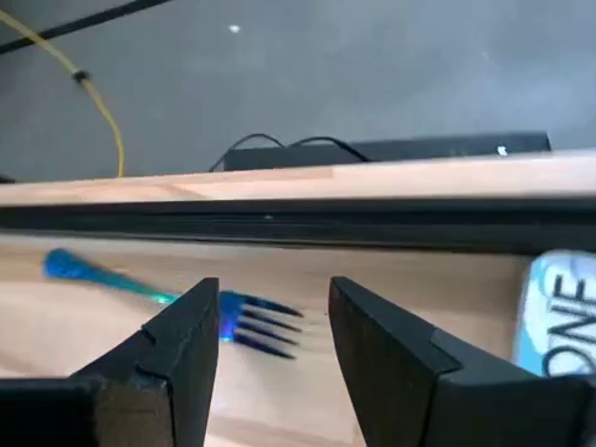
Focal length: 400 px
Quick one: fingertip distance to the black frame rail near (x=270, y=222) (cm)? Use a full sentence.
The Euclidean distance from the gripper fingertips to the black frame rail near (x=270, y=222) is 9.1 centimeters.
